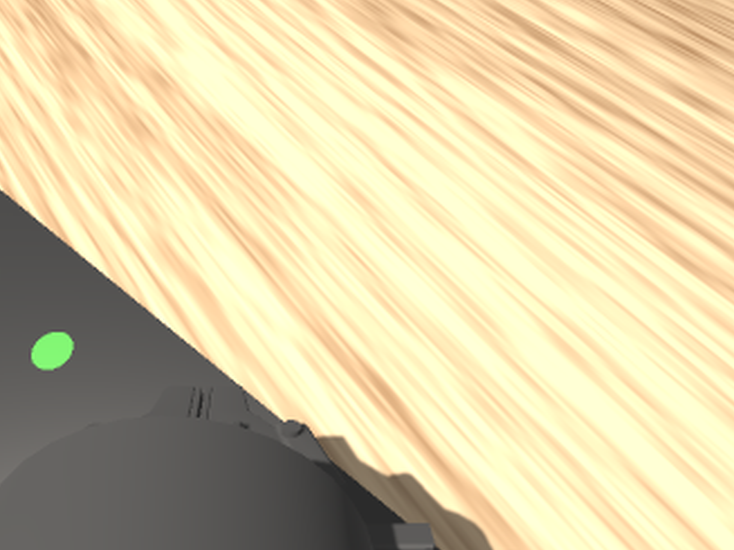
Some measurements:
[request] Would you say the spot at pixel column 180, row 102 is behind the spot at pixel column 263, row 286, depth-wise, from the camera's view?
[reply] yes
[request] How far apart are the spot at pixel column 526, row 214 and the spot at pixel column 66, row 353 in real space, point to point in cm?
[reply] 19.5 cm
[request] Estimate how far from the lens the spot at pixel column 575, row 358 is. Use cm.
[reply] 24.5 cm
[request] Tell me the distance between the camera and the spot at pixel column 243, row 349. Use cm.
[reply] 24.2 cm
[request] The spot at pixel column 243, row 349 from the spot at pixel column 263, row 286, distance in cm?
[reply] 2.9 cm
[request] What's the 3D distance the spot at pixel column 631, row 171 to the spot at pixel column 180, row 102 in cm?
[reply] 21.4 cm
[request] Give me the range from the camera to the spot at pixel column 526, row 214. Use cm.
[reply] 28.1 cm
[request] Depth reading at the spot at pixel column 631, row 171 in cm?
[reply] 29.5 cm
